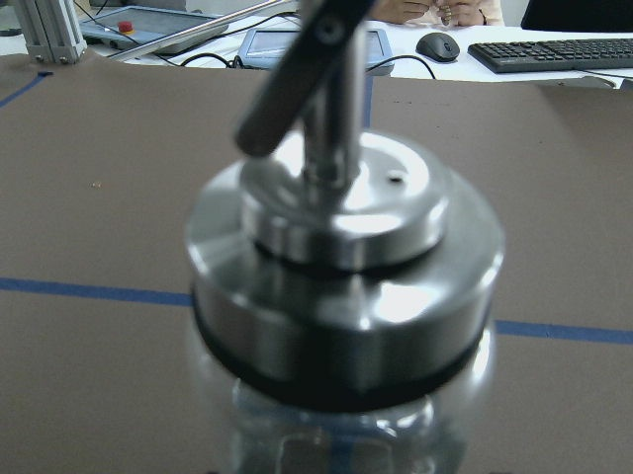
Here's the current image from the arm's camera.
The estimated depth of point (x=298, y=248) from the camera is 65 mm.
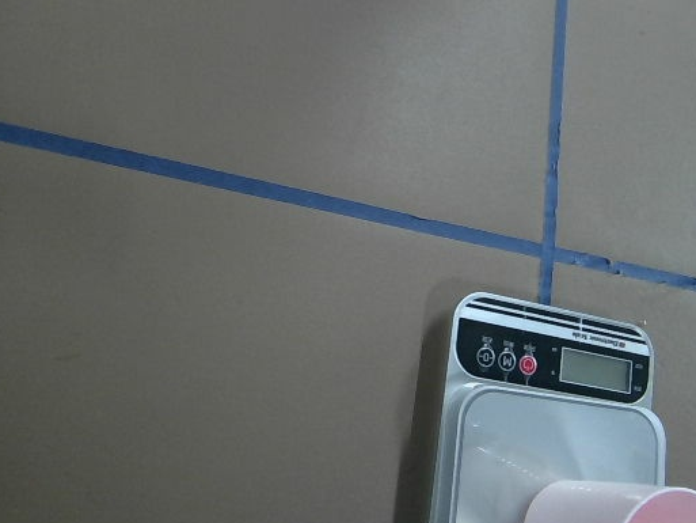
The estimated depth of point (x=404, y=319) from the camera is 382 mm.
